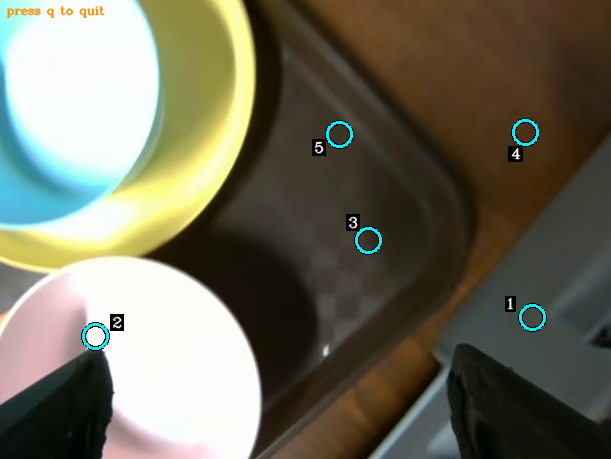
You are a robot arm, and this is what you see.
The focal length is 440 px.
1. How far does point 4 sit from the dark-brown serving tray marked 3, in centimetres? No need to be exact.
10 cm.
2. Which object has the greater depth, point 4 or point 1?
Point 4.
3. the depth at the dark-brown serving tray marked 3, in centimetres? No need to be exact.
23 cm.
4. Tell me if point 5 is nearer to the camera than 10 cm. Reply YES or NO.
NO.
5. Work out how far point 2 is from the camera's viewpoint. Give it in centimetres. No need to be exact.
22 cm.
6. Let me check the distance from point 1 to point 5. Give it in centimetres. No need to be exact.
12 cm.
